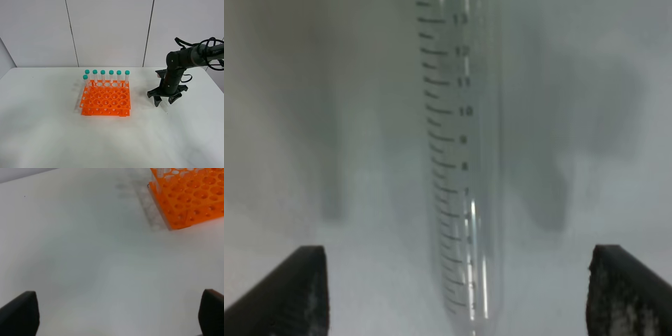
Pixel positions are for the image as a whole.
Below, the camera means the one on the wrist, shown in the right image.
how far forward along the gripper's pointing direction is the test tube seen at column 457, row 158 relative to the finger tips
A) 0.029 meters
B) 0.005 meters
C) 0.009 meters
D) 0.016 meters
A)
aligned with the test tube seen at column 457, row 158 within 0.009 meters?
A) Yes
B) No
B)
